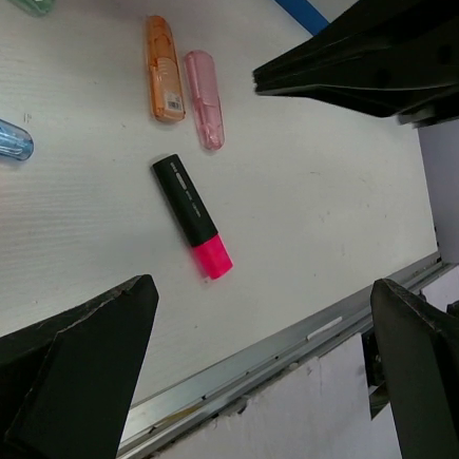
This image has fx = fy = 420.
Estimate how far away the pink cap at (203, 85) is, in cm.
35.8
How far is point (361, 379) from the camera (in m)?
0.516
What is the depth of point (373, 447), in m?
0.528
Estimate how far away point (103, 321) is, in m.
0.107
